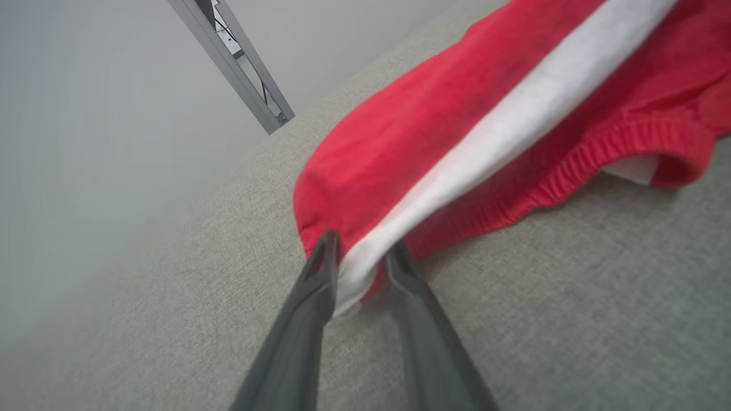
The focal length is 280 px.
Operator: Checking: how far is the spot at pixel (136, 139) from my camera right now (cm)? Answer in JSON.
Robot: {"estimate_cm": 44.0}
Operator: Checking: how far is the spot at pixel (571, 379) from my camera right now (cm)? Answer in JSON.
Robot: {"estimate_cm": 8.2}
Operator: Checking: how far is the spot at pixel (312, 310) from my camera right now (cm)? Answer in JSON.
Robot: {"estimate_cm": 6.6}
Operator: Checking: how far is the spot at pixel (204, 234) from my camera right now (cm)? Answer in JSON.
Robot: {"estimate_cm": 21.4}
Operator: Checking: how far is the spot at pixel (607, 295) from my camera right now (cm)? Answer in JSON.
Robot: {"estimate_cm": 9.1}
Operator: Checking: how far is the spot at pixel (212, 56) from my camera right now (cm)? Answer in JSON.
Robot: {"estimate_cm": 44.4}
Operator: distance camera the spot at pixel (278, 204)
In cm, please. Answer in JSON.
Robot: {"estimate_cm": 19.6}
